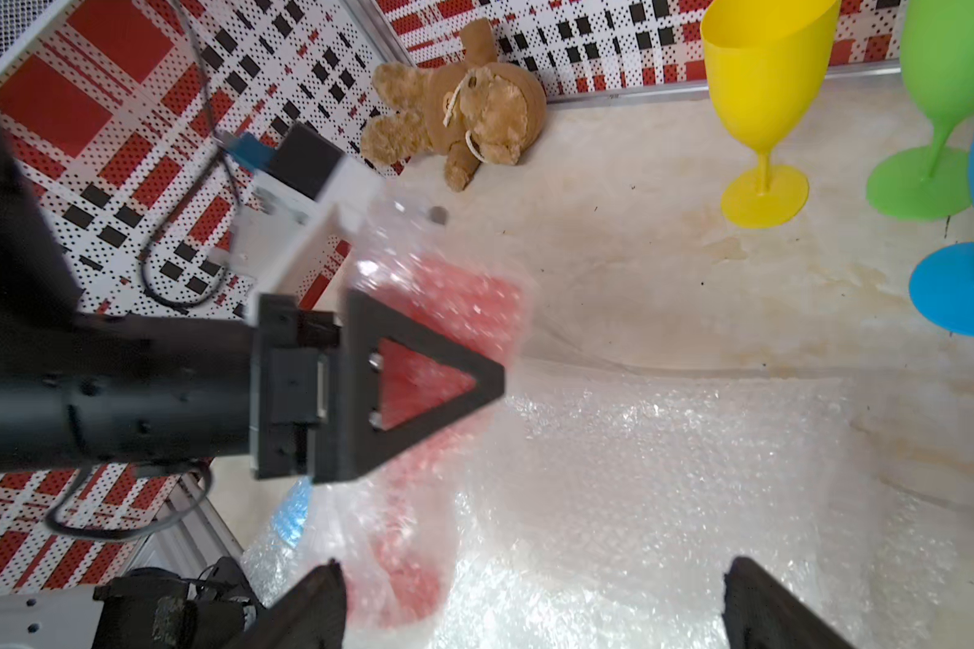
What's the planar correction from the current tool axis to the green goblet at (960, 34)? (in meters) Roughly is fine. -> right: 0.23 m / up: 0.14 m
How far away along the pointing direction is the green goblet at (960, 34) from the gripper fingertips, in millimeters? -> 215 mm
